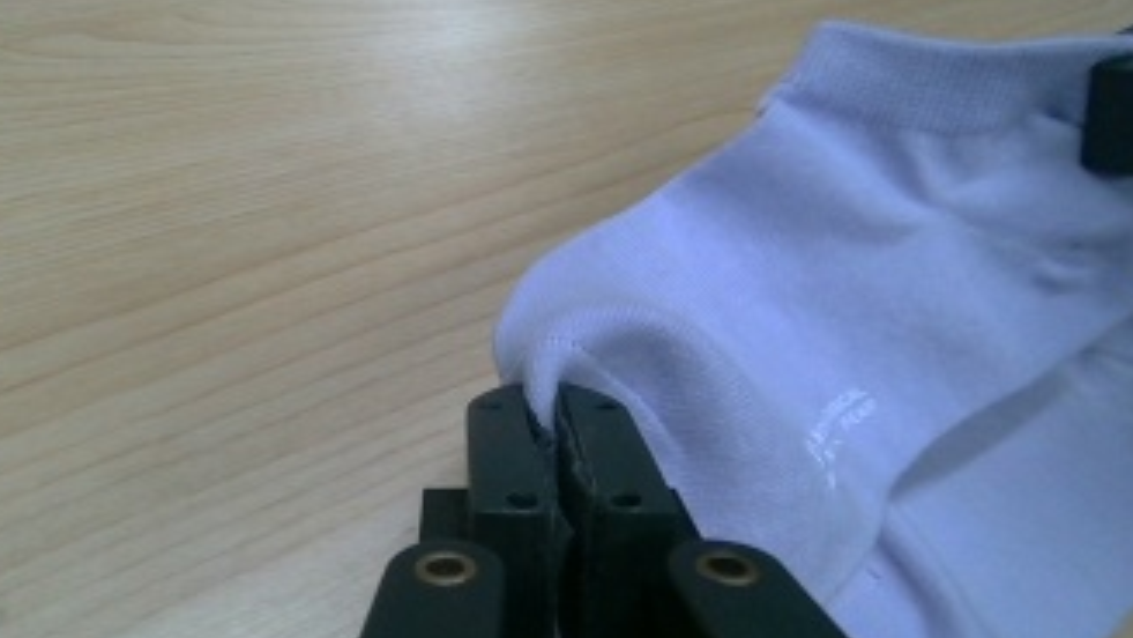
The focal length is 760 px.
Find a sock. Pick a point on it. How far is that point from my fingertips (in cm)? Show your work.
Where the fingertips would meet: at (525, 456), depth ≈ 11.4 cm
Sock: at (850, 282), depth ≈ 15.9 cm
Ahead = object depth - fingertip depth = 15.9 - 11.4 = 4.5 cm
Right of the fingertips ≈ 7.3 cm
Down from the fingertips ≈ -3.4 cm
Total distance = √(ahead² + right² + down²) = √(4.5² + 7.3² + (-3.4)²) = 9.2 cm
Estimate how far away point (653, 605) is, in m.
0.08
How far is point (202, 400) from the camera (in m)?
0.18
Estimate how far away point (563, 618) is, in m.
0.09
